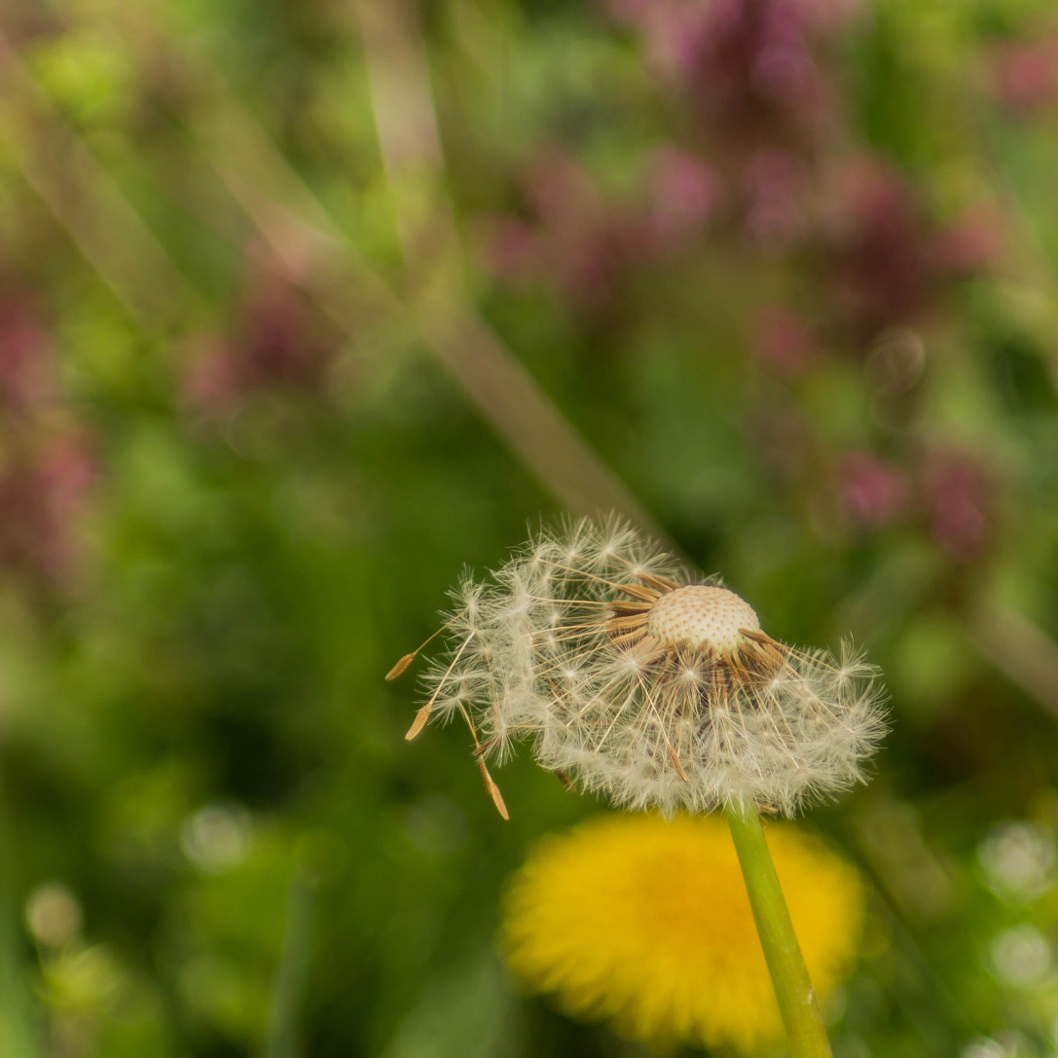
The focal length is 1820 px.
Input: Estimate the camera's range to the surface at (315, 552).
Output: Somewhere near 32.9 cm.
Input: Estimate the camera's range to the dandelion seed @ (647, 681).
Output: Somewhere near 15.8 cm.
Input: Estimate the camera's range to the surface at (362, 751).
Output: Somewhere near 30.4 cm.
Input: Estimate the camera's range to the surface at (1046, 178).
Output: Somewhere near 34.1 cm.
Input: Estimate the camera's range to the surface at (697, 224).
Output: Somewhere near 32.4 cm.
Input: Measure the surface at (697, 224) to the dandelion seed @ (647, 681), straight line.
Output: It's about 18.4 cm.
